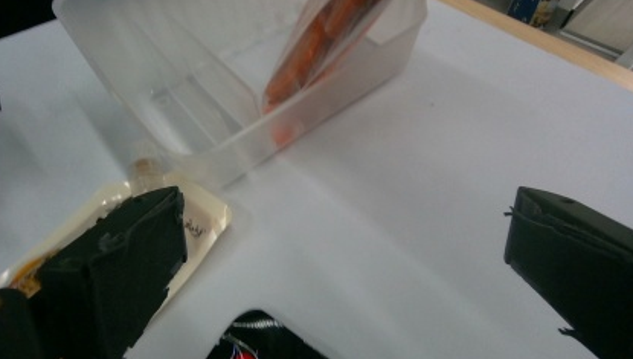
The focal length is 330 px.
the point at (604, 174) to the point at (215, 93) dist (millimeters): 300
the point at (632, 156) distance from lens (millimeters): 237
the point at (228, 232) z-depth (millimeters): 214
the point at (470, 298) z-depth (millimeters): 188
